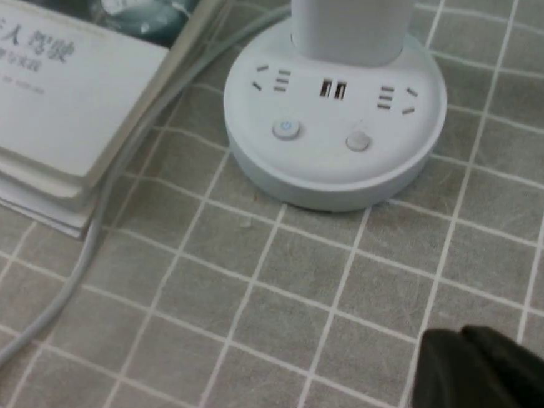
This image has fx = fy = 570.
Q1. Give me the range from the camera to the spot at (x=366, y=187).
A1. 32.2cm.

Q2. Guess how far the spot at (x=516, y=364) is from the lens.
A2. The spot at (x=516, y=364) sits about 9.5cm away.

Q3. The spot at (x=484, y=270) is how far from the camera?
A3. Maybe 32.6cm.

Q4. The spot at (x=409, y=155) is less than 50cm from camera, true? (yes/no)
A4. Yes.

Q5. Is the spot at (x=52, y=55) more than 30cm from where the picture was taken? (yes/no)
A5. Yes.

